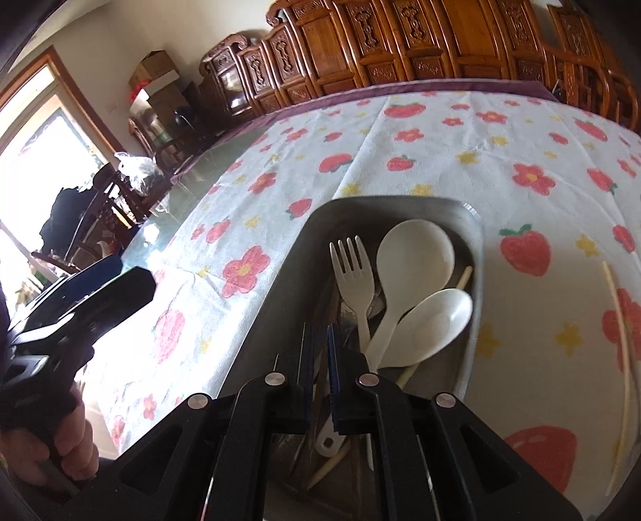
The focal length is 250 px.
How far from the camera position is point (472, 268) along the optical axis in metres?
0.151

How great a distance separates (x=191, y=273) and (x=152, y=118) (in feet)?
5.887

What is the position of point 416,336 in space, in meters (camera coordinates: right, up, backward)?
(0.058, -0.040, -0.136)

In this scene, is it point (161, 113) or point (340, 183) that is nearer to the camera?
point (340, 183)

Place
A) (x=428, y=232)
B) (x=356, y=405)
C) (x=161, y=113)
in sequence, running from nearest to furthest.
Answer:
(x=356, y=405)
(x=428, y=232)
(x=161, y=113)

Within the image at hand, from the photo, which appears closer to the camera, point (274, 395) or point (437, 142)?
point (274, 395)

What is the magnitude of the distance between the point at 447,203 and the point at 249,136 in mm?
685

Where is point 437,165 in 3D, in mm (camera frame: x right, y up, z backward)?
(136, 121, -242)

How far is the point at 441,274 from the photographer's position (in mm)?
154

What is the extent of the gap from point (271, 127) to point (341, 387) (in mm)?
700

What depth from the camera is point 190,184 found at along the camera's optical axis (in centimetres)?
61.7

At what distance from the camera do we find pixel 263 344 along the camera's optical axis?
0.151m

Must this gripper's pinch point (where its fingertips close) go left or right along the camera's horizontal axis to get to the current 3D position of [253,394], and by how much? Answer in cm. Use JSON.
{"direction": "left", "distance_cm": 2.2}

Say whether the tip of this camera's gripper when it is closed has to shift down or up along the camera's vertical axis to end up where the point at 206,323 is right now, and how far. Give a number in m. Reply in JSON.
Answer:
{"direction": "down", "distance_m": 0.021}

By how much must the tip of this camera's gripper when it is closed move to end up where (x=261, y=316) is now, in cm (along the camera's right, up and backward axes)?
(-3.7, 0.8, -2.0)

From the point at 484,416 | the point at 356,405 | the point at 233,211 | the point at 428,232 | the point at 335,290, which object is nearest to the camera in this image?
the point at 356,405

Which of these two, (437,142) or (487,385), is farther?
(437,142)

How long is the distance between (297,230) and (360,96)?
906 mm

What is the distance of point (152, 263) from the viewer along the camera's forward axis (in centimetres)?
41.4

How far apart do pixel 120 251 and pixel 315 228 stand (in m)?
1.246

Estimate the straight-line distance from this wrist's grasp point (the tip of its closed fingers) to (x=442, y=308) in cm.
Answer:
7.3

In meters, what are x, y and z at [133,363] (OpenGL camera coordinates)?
(-0.270, -0.135, -0.265)

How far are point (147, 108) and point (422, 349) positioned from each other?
2.076 meters

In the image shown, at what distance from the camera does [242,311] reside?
9.14 inches

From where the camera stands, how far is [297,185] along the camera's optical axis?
330mm

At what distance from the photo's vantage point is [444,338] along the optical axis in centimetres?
12.3

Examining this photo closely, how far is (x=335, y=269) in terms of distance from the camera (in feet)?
0.546
